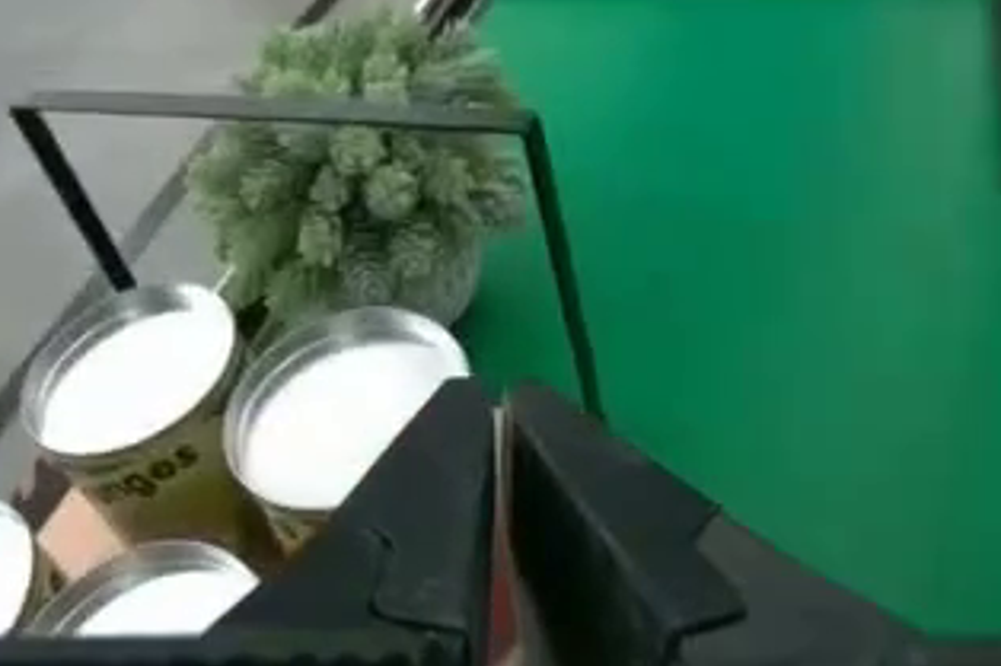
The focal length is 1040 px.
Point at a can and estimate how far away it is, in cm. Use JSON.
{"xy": [333, 393], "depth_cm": 27.3}
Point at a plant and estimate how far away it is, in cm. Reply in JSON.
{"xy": [352, 211], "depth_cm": 41.0}
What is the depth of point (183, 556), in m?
0.24
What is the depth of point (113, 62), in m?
2.79
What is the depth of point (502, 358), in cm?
45.9
